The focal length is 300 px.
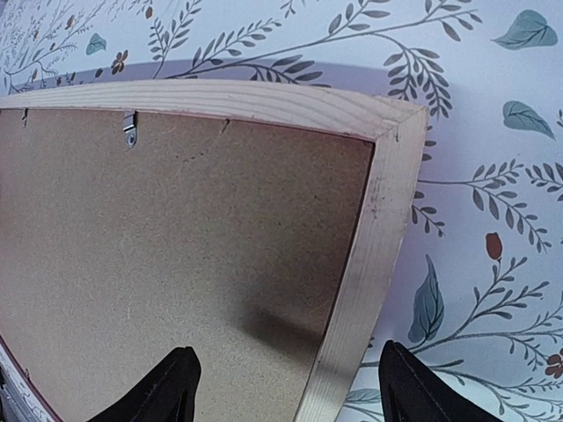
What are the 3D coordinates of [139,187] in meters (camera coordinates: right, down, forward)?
(-0.067, -0.010, 0.130)

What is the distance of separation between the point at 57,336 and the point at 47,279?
4.7 cm

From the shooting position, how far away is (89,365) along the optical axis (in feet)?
0.517

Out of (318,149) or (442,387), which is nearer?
(442,387)

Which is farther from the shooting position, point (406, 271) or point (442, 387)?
point (406, 271)

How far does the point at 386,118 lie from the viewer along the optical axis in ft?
0.270

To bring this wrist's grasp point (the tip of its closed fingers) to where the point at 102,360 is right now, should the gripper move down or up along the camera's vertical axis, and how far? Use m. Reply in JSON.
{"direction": "down", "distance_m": 0.044}

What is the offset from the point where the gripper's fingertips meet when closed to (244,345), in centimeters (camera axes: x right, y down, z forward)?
(-1.7, 0.3, 1.9)

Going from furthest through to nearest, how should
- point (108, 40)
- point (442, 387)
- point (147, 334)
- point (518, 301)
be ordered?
1. point (108, 40)
2. point (147, 334)
3. point (518, 301)
4. point (442, 387)

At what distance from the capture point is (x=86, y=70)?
6.70 inches

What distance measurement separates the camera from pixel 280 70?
0.115 m

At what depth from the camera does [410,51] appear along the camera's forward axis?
0.096 metres

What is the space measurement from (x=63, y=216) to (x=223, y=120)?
0.134 meters

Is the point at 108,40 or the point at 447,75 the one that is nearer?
the point at 447,75

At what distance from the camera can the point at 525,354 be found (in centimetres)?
8.0

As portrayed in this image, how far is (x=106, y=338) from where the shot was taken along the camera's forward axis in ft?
0.479

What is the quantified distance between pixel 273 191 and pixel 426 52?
7.9 cm

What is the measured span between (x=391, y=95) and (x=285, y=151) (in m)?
0.044

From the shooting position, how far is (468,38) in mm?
87

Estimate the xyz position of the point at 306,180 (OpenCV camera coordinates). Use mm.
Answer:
(8, -10, 101)

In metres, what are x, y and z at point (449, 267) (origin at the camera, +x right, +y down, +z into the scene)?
(0.059, 0.021, 0.094)

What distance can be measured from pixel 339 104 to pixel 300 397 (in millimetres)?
111

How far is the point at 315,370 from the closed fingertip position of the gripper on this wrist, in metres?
0.012

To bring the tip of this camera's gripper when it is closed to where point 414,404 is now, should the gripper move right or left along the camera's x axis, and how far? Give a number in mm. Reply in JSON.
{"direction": "right", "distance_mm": 36}

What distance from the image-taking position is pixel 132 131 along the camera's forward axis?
0.131 metres

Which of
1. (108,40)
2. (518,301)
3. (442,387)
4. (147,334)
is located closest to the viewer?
(442,387)

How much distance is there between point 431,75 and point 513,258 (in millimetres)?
73
